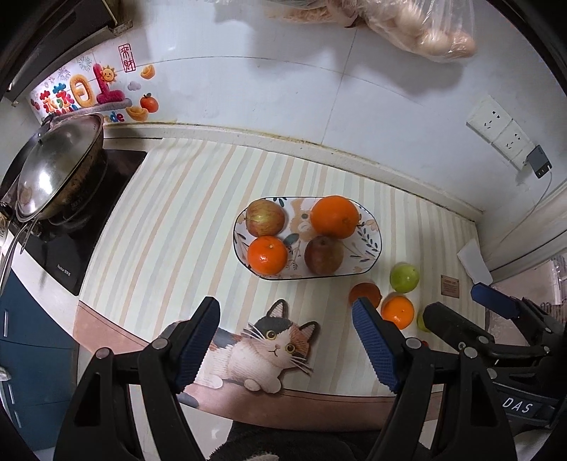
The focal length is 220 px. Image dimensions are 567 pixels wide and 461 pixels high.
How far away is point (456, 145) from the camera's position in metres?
0.329

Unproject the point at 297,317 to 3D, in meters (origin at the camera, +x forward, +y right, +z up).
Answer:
(0.353, 0.021, -0.130)

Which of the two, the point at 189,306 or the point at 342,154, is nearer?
the point at 189,306

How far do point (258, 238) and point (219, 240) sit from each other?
0.094 m

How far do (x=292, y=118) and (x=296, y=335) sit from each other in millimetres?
423

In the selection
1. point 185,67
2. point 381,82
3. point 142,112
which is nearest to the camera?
point 381,82

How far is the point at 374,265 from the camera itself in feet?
1.332

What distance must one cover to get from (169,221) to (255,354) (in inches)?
11.89

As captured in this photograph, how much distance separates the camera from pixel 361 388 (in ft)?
1.009

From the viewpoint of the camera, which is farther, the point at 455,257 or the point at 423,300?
the point at 455,257

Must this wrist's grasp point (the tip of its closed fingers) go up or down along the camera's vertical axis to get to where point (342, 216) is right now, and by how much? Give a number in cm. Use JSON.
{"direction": "up", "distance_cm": 7.5}

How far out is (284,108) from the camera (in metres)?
0.387

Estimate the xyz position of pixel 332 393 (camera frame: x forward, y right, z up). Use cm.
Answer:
(30.2, 8.2, -26.3)

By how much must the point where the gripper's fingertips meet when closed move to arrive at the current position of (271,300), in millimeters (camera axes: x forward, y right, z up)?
(230, -22, -67)

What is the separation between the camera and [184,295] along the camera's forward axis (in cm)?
34.5

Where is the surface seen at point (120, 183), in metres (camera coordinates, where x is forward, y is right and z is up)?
(0.417, -0.412, 0.144)

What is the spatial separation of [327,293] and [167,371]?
0.339m

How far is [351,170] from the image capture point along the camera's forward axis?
492 mm

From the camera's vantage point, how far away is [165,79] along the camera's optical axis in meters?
0.327

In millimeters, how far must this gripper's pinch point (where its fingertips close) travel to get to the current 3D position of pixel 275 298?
242

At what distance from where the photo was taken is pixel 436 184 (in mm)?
454

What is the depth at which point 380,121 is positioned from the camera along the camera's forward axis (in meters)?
0.358

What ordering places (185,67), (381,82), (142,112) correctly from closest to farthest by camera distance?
1. (381,82)
2. (185,67)
3. (142,112)

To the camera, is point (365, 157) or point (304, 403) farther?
point (365, 157)

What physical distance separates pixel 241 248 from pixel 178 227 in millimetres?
144

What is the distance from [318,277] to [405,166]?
13.63 inches

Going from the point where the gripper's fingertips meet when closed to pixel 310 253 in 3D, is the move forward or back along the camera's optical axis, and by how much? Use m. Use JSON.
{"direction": "forward", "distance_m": 0.210}
